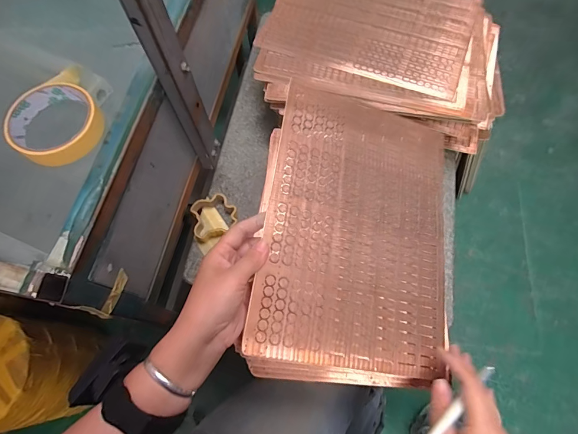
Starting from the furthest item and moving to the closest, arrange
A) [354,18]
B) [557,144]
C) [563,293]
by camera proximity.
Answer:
[557,144], [563,293], [354,18]

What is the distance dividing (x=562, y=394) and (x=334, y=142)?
0.99m

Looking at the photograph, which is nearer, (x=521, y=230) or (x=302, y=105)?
(x=302, y=105)

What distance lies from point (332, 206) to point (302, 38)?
0.33 metres

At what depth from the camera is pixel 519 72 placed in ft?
4.42

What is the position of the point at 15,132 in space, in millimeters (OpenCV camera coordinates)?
(-269, -83, 332)

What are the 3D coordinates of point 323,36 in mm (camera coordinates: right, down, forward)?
(58, -301, 564)

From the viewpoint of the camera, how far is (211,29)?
0.51 m

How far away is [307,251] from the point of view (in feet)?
1.22

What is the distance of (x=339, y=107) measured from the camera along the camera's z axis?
0.44 m

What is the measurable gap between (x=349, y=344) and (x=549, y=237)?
1.02m

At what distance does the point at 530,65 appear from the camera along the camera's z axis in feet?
4.47

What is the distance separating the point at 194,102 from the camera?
0.44 metres

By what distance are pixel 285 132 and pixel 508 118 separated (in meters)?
1.15

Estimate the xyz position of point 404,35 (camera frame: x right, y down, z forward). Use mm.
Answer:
(190, -299, 557)

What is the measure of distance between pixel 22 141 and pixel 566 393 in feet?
4.15

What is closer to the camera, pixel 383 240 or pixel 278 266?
pixel 278 266

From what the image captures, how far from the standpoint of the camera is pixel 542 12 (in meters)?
1.41

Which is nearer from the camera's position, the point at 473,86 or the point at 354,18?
the point at 473,86

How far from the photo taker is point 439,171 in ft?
1.56

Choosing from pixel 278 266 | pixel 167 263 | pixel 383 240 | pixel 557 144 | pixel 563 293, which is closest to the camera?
pixel 278 266

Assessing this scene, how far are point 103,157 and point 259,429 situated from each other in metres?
0.41

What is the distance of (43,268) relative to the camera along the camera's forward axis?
0.992 ft
